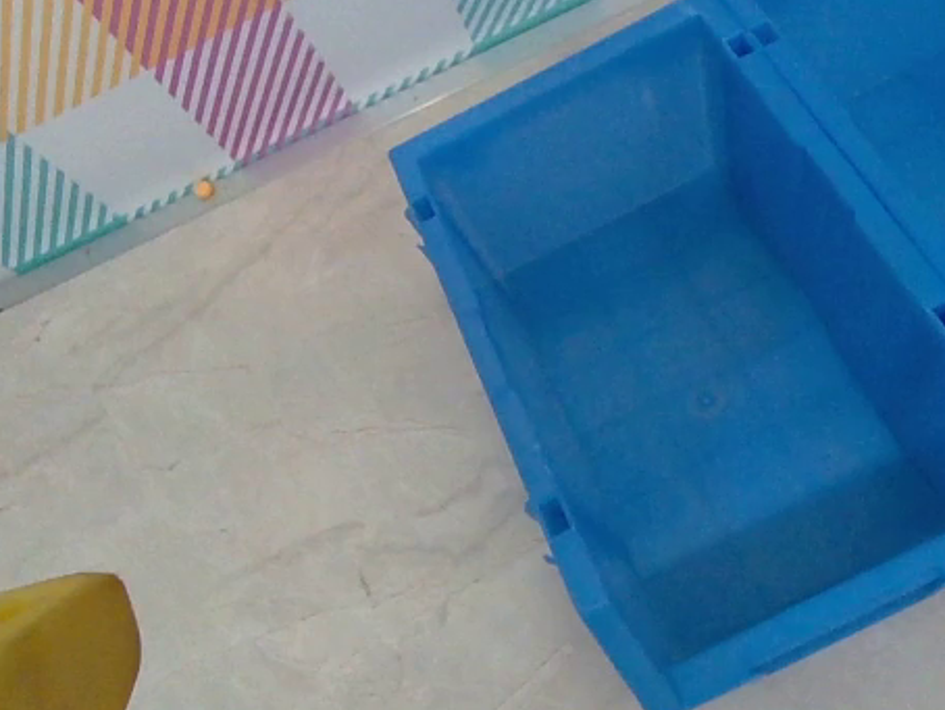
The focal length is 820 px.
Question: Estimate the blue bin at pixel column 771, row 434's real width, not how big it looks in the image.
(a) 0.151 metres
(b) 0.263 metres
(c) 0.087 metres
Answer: a

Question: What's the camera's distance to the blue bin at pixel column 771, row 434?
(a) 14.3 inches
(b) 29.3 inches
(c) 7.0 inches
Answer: a

